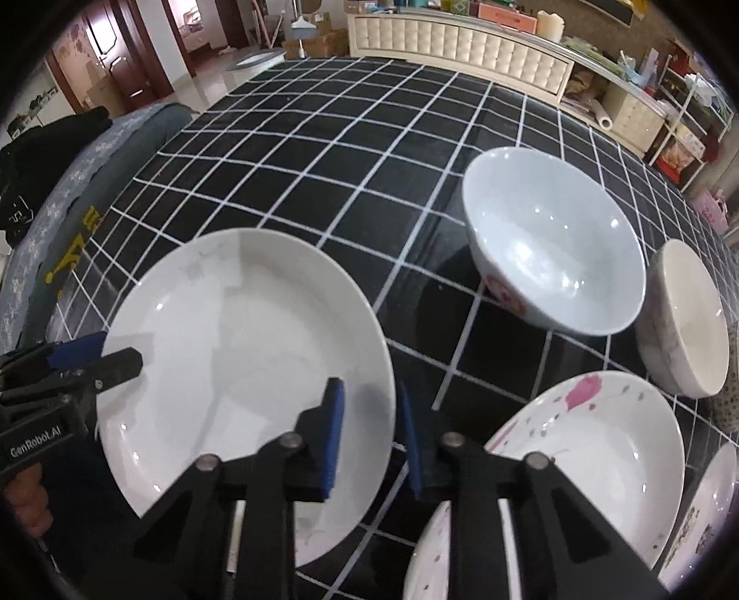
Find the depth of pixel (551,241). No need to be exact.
15 centimetres, roughly.
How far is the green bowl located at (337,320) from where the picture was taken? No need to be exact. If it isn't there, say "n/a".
n/a
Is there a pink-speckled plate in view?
yes
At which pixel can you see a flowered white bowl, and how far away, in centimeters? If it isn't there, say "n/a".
(554,240), 14 centimetres
